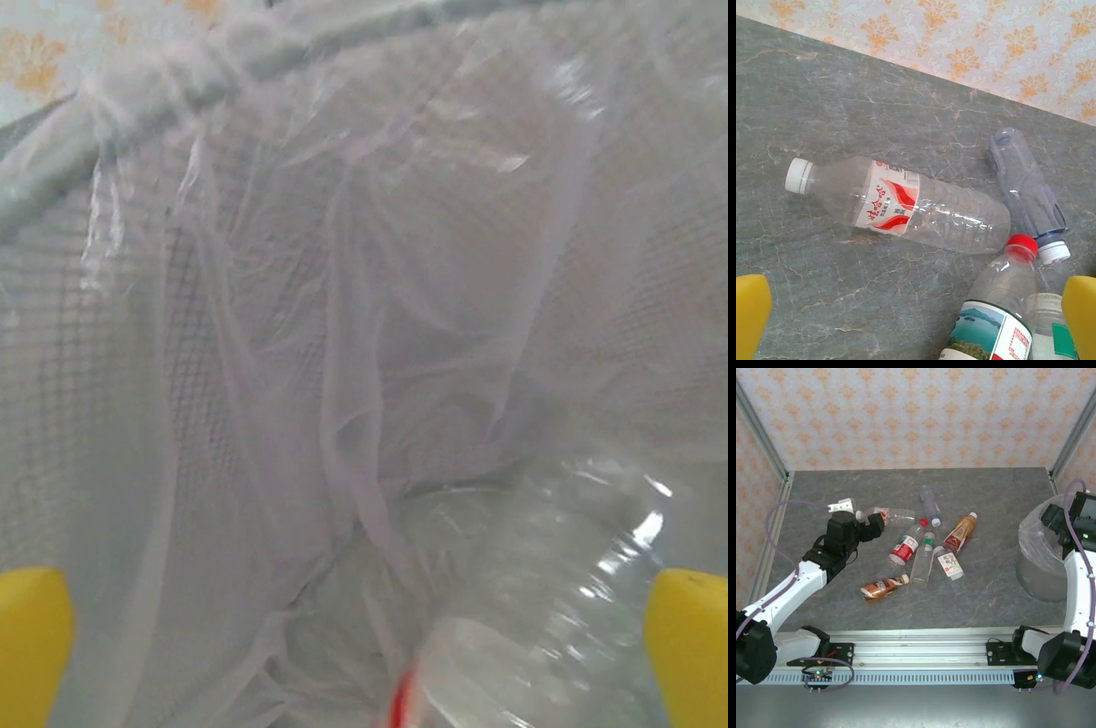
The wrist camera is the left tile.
Seen from the camera, pixel (56, 230) lies at a depth of 91 millimeters.
The additional distance from the camera to pixel (110, 28), beyond pixel (492, 16), is 371 millimeters.
In this photo, of pixel (82, 40) and pixel (662, 29), the more distant one is pixel (82, 40).
Pixel (37, 249) has a depth from the camera of 90 millimeters.
Measured point to point, pixel (662, 29) and pixel (0, 268) are 107 millimeters apart.
From the look of it, pixel (0, 268) is 87 millimeters from the camera.
